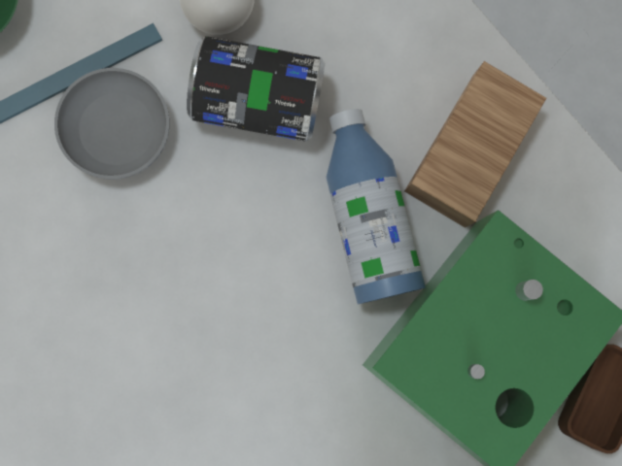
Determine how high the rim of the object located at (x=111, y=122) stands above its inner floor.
Roughly 22 millimetres.
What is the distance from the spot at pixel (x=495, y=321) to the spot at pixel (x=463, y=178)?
Roughly 130 millimetres.
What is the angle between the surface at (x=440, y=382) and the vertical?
Roughly 90 degrees.
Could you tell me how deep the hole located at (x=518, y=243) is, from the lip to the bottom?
Roughly 4 millimetres.
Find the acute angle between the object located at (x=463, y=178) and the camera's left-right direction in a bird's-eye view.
Roughly 59 degrees.
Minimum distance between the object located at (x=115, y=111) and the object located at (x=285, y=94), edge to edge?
Roughly 17 millimetres.
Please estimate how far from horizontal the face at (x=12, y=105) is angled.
Roughly 0 degrees.
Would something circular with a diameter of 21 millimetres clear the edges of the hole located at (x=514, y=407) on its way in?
Yep.
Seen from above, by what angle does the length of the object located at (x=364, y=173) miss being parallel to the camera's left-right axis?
Roughly 76 degrees.
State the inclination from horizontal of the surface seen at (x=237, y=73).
Roughly 1 degree.
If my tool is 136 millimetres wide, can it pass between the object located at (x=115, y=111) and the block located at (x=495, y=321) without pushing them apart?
Yep.
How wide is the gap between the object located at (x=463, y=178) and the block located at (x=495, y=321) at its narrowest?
Roughly 5 millimetres.
